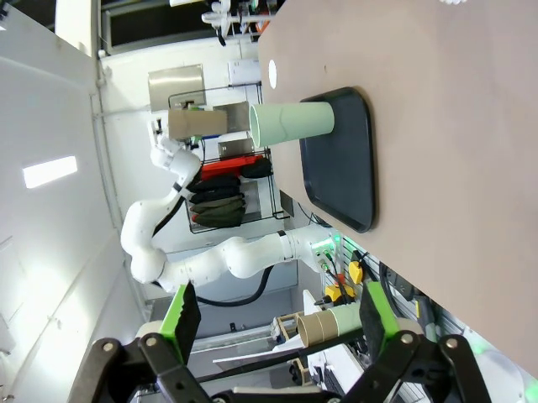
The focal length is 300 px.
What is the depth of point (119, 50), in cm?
351.6
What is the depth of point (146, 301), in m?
4.55
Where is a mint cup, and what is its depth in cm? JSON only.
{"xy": [277, 123], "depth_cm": 54.5}
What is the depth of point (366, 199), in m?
0.52
